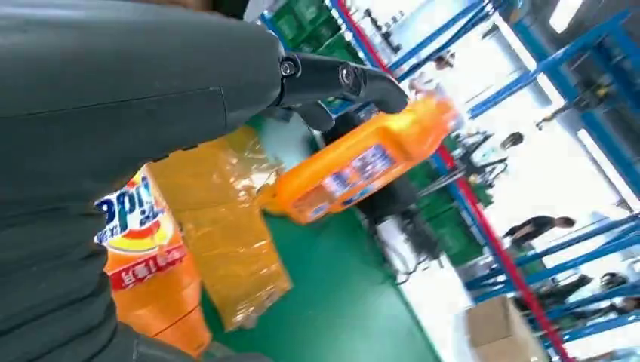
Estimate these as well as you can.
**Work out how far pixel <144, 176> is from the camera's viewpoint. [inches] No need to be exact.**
10

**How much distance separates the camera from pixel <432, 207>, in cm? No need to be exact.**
230

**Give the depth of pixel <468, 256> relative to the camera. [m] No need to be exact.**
2.22

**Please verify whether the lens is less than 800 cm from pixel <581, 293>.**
Yep.

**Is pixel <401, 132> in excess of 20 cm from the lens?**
Yep.

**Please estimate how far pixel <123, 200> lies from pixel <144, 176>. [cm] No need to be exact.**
3

